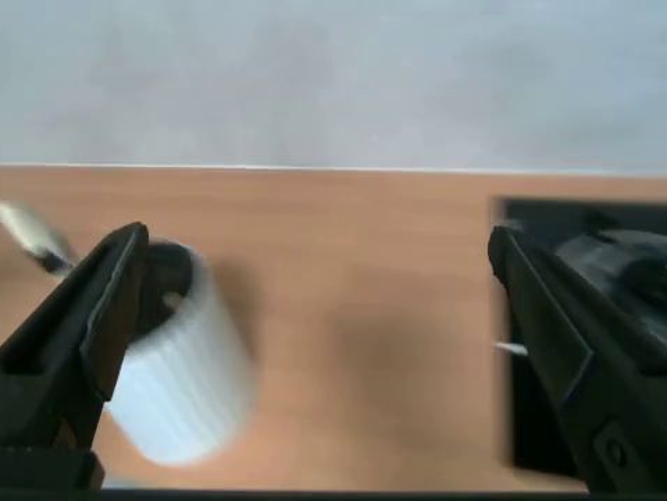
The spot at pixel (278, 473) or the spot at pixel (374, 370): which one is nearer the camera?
the spot at pixel (278, 473)
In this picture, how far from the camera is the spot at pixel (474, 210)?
75.7 centimeters
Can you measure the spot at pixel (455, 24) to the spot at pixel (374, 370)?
49.2 centimeters
